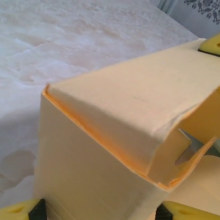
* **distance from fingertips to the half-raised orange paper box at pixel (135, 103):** 5.6 centimeters
